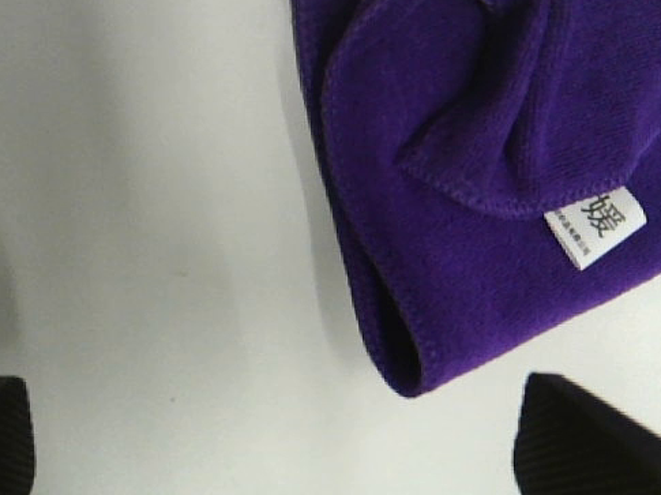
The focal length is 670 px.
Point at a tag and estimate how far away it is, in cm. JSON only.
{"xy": [594, 222], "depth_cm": 22.1}
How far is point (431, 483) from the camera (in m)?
0.224
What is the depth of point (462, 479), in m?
0.229
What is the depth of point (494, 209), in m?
0.206
